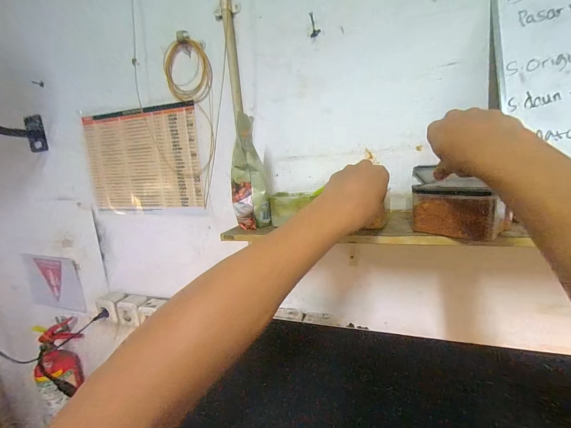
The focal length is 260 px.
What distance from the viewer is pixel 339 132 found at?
1.834 feet

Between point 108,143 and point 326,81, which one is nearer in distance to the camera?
point 326,81

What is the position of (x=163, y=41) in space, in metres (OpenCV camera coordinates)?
(-0.313, -0.444, 0.662)

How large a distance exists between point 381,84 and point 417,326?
532mm

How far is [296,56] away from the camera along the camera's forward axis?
1.810 feet

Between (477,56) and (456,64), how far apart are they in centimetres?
3.3

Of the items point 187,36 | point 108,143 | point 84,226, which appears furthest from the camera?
point 84,226

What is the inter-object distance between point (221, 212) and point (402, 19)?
589mm

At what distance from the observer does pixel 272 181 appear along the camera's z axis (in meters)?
0.62

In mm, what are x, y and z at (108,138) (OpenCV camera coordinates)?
(-516, -219, 751)

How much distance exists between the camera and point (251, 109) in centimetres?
60.4

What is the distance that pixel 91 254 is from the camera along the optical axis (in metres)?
0.91

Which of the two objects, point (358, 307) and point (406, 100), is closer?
point (406, 100)

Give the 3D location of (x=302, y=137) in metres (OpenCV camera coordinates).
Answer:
(0.040, -0.174, 0.585)

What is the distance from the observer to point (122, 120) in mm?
727

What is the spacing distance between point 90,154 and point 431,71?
35.24 inches

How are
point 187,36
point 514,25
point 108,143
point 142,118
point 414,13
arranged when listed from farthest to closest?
point 108,143 > point 142,118 > point 187,36 > point 414,13 > point 514,25

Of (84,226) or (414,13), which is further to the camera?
(84,226)

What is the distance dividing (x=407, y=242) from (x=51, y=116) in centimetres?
111.9

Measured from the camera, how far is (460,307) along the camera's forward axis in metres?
0.56

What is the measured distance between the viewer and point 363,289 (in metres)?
0.61

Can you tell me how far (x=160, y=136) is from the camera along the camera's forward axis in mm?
694

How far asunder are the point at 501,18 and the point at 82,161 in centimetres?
123.8
